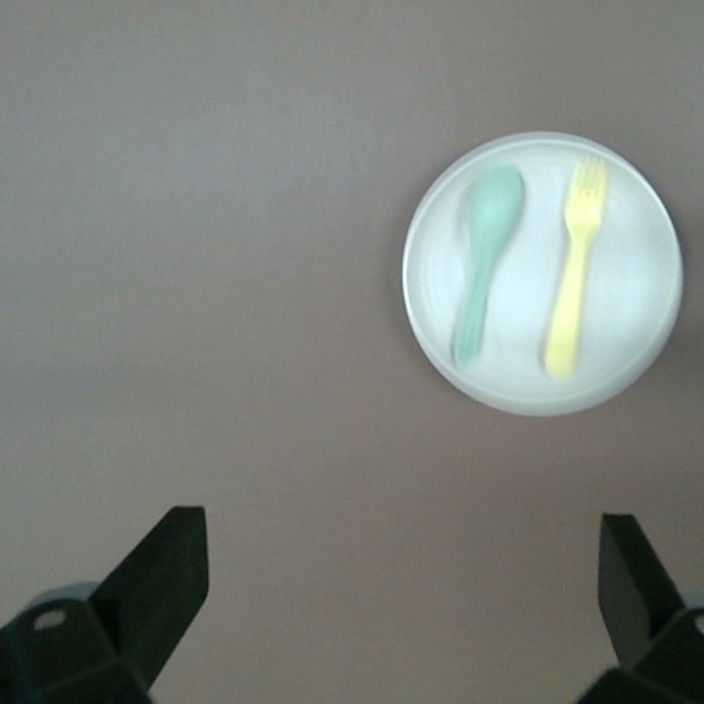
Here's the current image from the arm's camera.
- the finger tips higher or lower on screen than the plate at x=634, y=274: lower
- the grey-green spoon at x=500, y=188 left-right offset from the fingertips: 4.9 cm right
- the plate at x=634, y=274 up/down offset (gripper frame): 5.1 cm up
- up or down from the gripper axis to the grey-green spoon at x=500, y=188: up
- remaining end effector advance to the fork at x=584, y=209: 33.2 cm
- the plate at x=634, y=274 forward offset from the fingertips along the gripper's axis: 33.8 cm
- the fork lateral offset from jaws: 11.1 cm right
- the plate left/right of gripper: right
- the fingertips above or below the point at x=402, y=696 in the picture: above
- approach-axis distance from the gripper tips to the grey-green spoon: 33.3 cm
